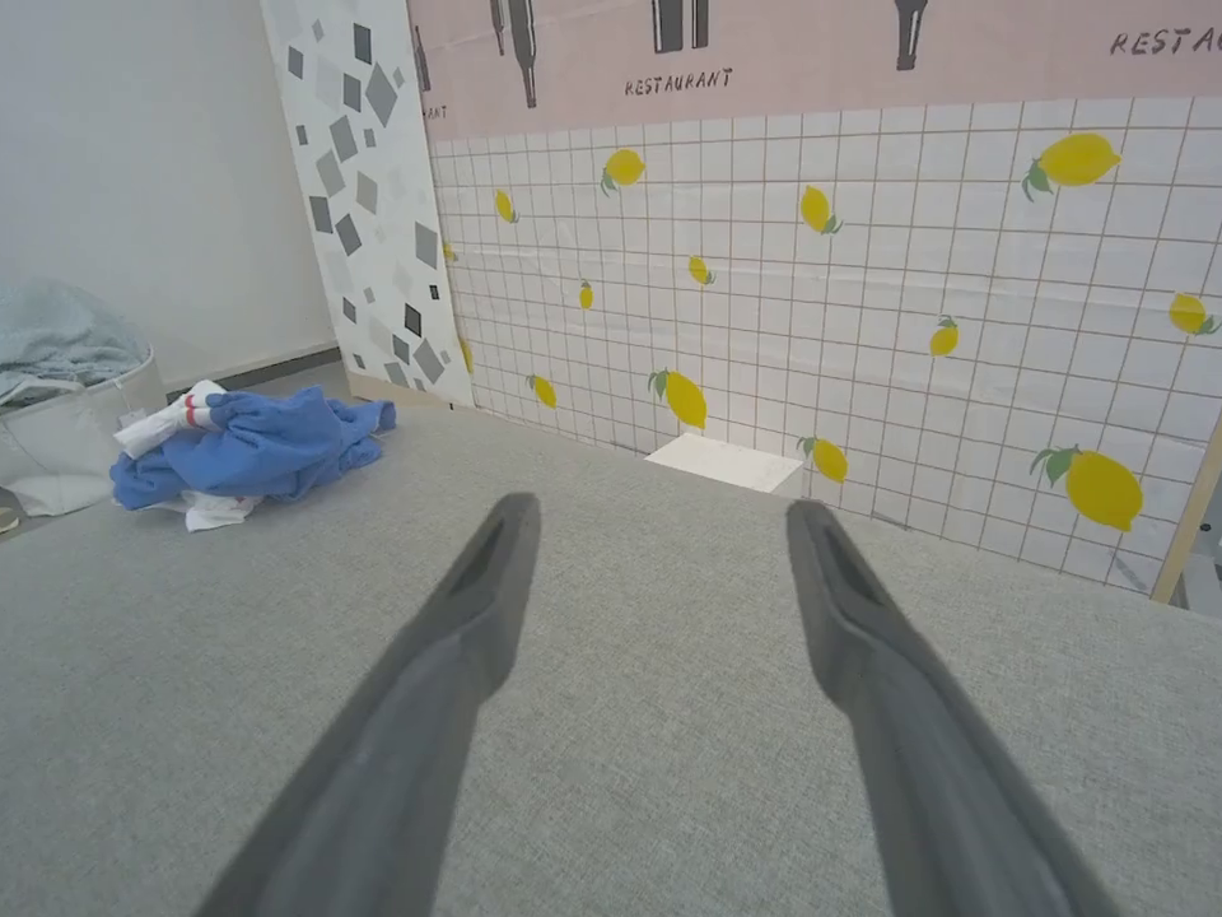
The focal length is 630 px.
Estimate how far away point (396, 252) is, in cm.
136.4
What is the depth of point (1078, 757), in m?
0.226
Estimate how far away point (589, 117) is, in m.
0.950
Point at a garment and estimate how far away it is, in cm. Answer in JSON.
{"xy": [287, 443], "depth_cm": 40.9}
